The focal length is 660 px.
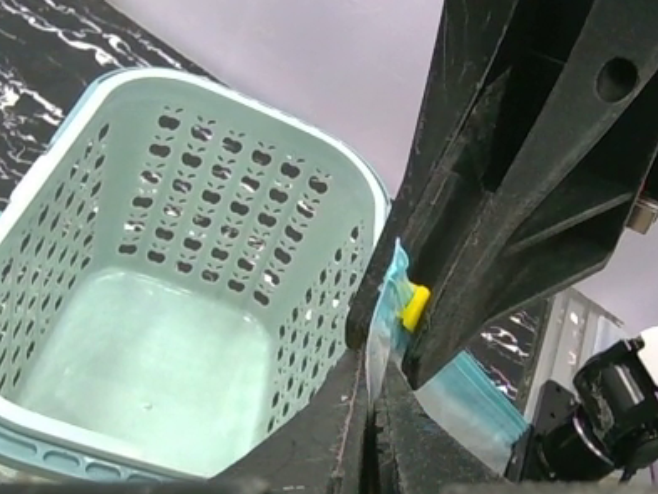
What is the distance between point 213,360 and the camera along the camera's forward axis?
50.1 centimetres

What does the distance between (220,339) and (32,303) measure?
15.7cm

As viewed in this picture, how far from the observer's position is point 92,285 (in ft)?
1.65

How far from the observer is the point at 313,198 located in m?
0.48

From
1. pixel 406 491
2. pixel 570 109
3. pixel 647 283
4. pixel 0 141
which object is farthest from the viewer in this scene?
pixel 647 283

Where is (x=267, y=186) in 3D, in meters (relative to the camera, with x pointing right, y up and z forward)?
(-0.044, 0.043, 0.488)

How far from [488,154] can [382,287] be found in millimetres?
46

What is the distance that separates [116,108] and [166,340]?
0.17 metres

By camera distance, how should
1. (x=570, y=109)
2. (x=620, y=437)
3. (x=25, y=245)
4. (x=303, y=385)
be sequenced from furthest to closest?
(x=620, y=437) > (x=303, y=385) > (x=25, y=245) > (x=570, y=109)

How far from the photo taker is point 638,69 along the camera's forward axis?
13.5 centimetres

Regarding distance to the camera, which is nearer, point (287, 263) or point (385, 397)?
point (385, 397)

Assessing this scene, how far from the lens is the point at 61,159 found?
356mm

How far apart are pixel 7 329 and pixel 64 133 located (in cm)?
10.9

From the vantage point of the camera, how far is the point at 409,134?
801 millimetres

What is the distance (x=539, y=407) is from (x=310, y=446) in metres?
0.57

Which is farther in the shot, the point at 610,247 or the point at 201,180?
the point at 201,180

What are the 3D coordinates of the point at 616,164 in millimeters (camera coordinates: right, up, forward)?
(75, 21, 167)

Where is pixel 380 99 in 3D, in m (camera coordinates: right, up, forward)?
(0.063, 0.175, 0.796)

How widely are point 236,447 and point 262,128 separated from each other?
222 millimetres

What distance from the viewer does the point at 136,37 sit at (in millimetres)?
801

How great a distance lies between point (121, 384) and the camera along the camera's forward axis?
1.495ft

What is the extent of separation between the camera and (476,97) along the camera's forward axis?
152 mm

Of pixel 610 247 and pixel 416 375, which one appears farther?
pixel 610 247
